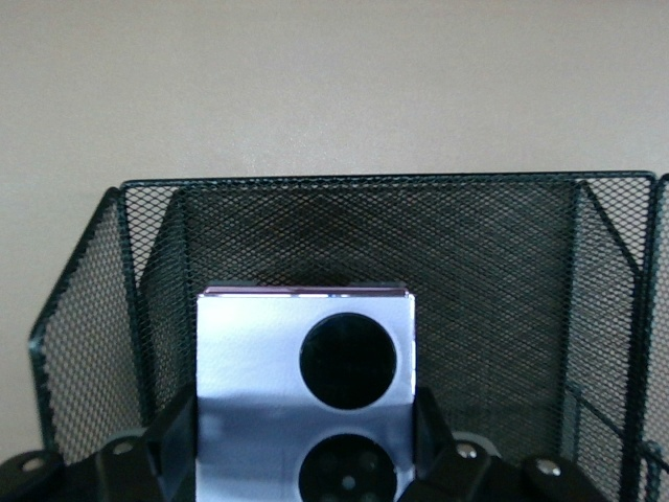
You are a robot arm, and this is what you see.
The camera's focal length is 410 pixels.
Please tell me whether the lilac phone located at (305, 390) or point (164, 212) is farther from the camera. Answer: point (164, 212)
